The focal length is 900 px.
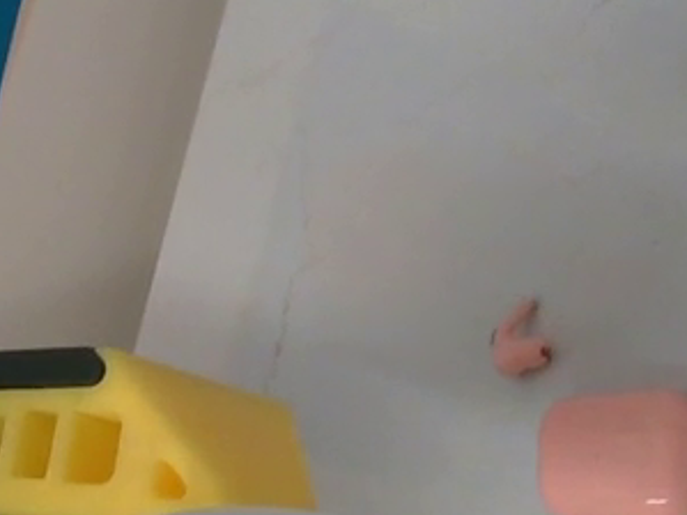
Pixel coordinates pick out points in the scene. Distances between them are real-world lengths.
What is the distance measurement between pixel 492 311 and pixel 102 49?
44.9cm

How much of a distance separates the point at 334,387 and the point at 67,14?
1.304 feet

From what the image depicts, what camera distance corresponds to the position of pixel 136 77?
72.2cm

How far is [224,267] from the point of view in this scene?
58.4 cm

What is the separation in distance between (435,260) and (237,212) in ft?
0.670

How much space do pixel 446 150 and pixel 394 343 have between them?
9.3cm

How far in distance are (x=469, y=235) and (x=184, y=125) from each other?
40.4 centimetres

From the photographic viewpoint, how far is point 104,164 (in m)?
0.713

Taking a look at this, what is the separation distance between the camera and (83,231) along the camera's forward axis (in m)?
0.708

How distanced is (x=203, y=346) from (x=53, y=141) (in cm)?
22.4

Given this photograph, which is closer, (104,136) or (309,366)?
(309,366)

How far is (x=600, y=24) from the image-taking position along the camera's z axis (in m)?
0.374

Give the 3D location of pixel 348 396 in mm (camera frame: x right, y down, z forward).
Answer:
(2, 69, 445)

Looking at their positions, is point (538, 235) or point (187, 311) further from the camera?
point (187, 311)

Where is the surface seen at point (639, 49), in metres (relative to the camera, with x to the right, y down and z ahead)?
(0.110, -0.077, 0.354)

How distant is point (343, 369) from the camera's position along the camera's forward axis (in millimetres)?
454

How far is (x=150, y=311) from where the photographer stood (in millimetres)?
666

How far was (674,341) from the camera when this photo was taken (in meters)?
0.309

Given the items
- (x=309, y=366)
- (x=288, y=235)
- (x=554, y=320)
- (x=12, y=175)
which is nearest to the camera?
(x=554, y=320)

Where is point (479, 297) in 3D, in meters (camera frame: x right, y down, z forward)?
(0.057, 0.018, 0.389)

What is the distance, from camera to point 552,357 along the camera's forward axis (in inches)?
13.70

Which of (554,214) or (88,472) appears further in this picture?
(554,214)

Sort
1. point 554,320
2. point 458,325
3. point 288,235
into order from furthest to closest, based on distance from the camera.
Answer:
point 288,235
point 458,325
point 554,320
